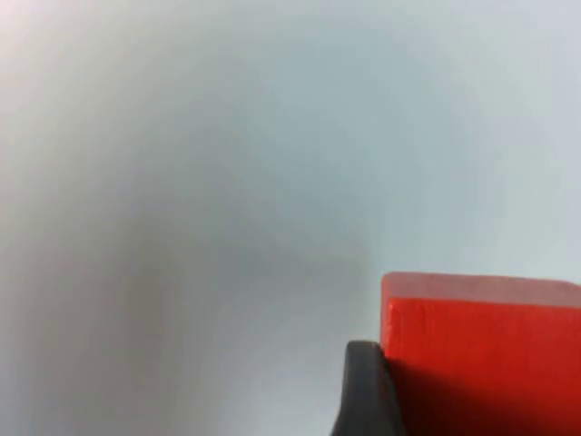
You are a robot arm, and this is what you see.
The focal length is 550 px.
how far away is pixel column 44, row 302 from the camera in this shot
Answer in a sentence.
The distance between the lens and pixel column 44, row 302 is 25.2 centimetres.

distance camera pixel column 44, row 17
Answer in a sentence.
The image puts pixel column 44, row 17 at a depth of 26.6 centimetres.

How far is pixel column 23, row 201 from where the picture was taken? Answer in a sentence.
Seen from the camera, pixel column 23, row 201 lies at a depth of 25.6 centimetres.

which is deeper pixel column 488, row 315 or pixel column 499, row 269
Answer in a sentence.
As for pixel column 488, row 315 and pixel column 499, row 269, the farther away is pixel column 499, row 269.

Estimate how far from the lens pixel column 289, row 302 is. Answer in a sentence.
From the lens, pixel column 289, row 302 is about 26.1 centimetres away.

Range to pixel column 299, row 321? Answer in a sentence.
The z-distance from the camera to pixel column 299, row 321 is 26.1 centimetres.

